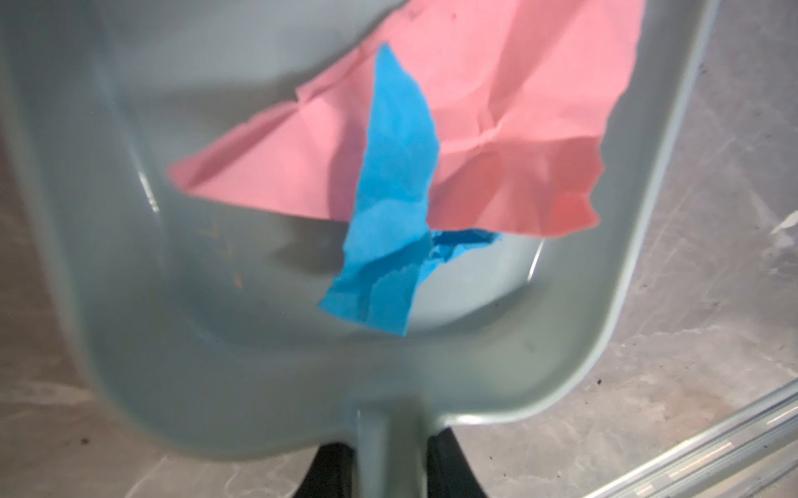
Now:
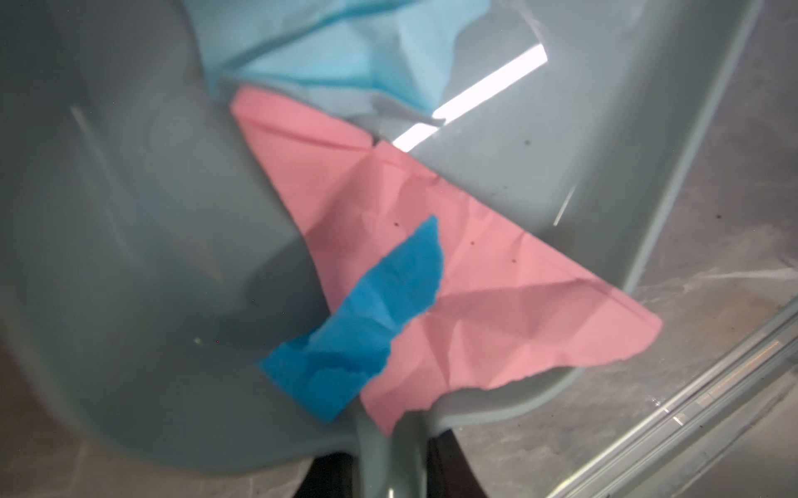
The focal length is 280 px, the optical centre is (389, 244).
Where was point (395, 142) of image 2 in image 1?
out of view
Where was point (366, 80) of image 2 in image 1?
out of view
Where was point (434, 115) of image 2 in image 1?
out of view
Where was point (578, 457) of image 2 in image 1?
[675, 435]
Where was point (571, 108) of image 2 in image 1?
out of view
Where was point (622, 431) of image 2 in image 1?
[718, 420]
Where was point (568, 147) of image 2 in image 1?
out of view
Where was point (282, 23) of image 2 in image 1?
out of view
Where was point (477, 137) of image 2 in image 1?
out of view
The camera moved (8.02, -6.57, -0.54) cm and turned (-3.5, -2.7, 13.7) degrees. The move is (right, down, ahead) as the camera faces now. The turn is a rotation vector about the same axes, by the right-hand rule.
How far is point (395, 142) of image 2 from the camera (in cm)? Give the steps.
In image 1: out of view, so can't triangulate
Depth ≈ 6.4 cm
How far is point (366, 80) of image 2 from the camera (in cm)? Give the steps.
In image 1: out of view, so can't triangulate
Depth ≈ 5.6 cm
